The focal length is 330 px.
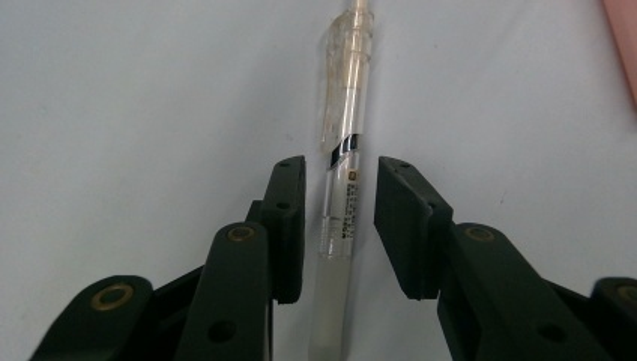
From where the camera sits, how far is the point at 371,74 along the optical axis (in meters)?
0.120

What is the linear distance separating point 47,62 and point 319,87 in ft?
0.376

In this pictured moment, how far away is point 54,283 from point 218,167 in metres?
0.085

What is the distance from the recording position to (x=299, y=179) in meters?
0.092

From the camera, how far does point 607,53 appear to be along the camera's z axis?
0.366 ft

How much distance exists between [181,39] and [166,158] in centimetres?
4.7

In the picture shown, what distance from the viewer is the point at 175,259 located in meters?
0.128

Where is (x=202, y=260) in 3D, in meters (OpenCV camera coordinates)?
(-0.045, 0.031, 0.127)

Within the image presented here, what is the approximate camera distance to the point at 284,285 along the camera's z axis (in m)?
0.079

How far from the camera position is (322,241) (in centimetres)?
11.6

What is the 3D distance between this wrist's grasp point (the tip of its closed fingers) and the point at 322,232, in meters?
0.014

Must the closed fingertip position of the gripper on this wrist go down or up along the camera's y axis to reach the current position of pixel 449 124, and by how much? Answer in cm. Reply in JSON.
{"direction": "up", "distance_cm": 2.8}

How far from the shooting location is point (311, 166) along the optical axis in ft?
0.401

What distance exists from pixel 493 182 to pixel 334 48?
0.075m

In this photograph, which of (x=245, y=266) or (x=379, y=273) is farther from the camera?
(x=379, y=273)

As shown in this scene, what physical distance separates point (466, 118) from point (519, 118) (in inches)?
0.71

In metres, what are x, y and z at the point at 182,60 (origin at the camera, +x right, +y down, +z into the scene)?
(-0.054, -0.047, 0.128)

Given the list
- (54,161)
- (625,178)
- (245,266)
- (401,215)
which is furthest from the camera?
(54,161)

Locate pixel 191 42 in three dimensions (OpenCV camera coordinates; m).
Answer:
(-0.050, -0.054, 0.128)

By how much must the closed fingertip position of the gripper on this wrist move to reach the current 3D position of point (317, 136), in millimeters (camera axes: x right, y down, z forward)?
(-10, -24, 9)

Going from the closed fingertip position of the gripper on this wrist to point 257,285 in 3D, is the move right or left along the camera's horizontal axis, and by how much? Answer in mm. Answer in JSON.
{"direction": "left", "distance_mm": 20}

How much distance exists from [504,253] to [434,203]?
0.017 m

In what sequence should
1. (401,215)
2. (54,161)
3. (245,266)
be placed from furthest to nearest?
(54,161), (401,215), (245,266)

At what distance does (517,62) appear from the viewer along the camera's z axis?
0.115 meters

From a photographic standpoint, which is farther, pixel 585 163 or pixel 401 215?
pixel 585 163

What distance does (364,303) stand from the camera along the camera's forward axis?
0.120 meters

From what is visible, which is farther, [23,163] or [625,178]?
[23,163]
